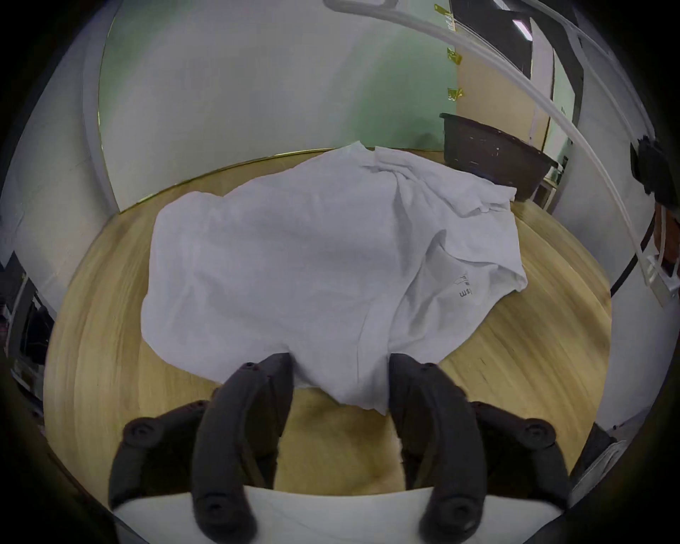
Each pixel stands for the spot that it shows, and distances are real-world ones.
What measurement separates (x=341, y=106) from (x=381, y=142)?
0.17 m

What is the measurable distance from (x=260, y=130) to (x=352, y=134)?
0.816ft

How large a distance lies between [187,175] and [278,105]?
0.920ft

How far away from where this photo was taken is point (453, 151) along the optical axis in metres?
0.38

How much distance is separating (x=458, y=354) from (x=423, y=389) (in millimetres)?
79

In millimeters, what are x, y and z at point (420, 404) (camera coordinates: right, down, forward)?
(34, 56, 70)

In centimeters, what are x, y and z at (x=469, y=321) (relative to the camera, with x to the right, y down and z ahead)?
(11.1, 4.2, 14.7)

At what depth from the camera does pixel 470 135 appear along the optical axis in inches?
12.30

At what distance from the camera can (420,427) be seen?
6.4 cm

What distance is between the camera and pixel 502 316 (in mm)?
152

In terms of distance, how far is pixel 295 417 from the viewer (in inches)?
4.05

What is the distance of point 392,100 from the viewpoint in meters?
0.45

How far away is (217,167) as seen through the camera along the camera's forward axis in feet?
1.28

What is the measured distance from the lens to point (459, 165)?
0.39 meters

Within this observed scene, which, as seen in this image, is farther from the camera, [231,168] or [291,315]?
[231,168]

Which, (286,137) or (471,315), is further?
(286,137)

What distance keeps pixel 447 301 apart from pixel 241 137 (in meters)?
0.52

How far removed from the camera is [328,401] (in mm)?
112

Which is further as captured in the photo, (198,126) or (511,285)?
(198,126)

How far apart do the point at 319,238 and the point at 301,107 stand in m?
0.42

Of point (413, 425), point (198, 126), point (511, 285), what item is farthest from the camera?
point (198, 126)

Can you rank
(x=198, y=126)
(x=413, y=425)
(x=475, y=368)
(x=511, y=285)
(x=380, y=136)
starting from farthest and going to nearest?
(x=380, y=136) → (x=198, y=126) → (x=511, y=285) → (x=475, y=368) → (x=413, y=425)

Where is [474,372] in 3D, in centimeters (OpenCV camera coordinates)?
(10.1, 7.5, 11.8)
